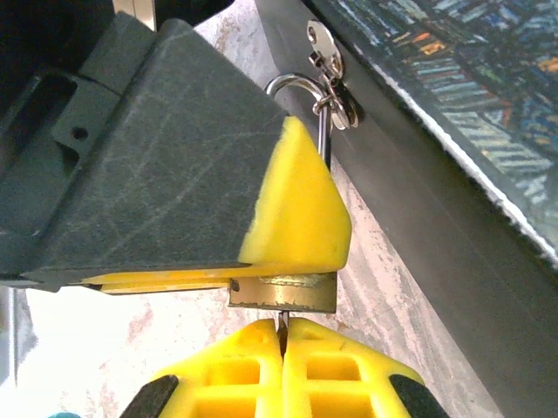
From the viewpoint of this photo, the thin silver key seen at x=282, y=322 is 3 inches away.
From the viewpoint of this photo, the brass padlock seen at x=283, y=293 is 3 inches away.
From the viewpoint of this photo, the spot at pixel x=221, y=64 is 3 inches away.
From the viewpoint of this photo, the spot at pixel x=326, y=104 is 4 inches away.
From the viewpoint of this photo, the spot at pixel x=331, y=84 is 4 inches away.
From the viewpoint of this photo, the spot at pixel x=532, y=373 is 3 inches away.
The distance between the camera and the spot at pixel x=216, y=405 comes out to 2 inches.
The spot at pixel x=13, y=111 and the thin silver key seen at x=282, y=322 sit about 3 inches from each other.
